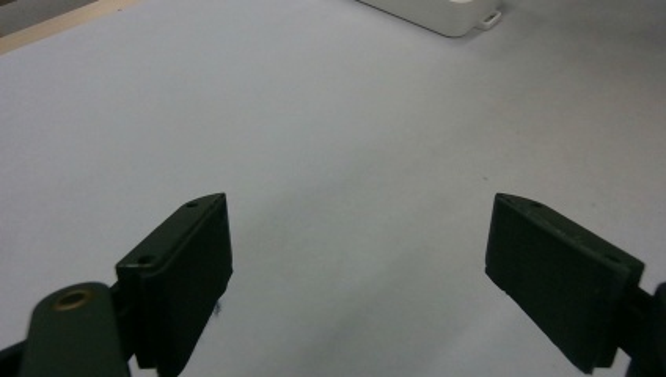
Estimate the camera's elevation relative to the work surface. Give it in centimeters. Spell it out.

Sixteen centimetres

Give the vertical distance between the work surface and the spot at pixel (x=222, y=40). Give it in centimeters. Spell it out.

Zero centimetres

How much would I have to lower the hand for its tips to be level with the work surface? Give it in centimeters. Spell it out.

Six centimetres

